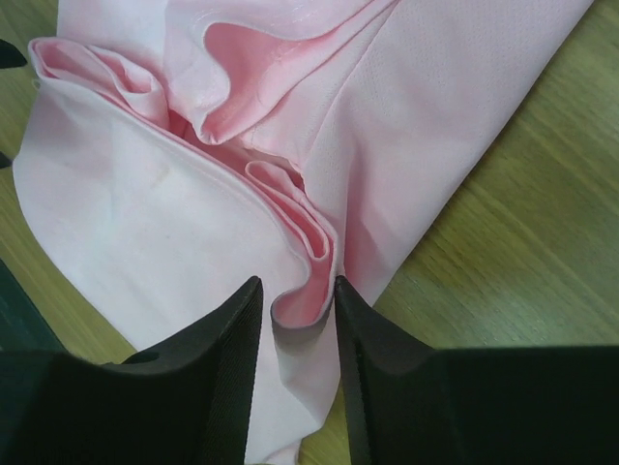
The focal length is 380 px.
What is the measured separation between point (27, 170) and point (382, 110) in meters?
0.24

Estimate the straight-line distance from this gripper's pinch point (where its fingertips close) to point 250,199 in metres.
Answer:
0.05

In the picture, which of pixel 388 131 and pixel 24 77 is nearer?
pixel 388 131

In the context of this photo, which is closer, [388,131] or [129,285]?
[388,131]

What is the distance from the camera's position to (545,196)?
0.458ft

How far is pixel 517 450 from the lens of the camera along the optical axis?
0.094 feet

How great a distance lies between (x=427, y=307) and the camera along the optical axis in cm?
17.4

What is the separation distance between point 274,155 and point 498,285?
0.367 feet

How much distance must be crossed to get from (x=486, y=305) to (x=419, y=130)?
0.08 metres

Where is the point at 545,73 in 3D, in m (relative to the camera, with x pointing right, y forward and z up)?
(0.081, 0.130, 0.056)

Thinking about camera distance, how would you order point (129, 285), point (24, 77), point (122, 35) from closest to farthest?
point (122, 35) → point (129, 285) → point (24, 77)

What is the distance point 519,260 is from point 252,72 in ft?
0.45

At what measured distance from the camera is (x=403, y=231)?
15.8cm

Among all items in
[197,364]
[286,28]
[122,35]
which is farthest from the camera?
[122,35]

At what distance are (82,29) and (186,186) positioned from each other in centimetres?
12.6

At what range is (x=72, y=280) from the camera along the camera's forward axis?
0.29 meters

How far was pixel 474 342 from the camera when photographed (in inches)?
6.62

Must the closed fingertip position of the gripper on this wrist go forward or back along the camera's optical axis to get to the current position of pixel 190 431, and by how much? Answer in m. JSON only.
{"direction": "back", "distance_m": 0.088}

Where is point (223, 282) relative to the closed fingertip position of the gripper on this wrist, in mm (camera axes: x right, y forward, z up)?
(-42, 57, -6)

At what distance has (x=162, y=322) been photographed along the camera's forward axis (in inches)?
9.59

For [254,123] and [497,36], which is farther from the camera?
[254,123]

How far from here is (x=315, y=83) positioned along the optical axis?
6.02 inches

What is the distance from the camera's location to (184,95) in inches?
7.21

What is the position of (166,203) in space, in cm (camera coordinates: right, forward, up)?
(-8.0, 20.9, 1.7)

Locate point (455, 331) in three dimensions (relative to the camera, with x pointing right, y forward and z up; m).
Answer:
(0.065, 0.171, -0.044)

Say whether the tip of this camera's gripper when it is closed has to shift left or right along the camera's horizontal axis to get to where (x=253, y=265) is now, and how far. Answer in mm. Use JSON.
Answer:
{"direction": "left", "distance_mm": 23}
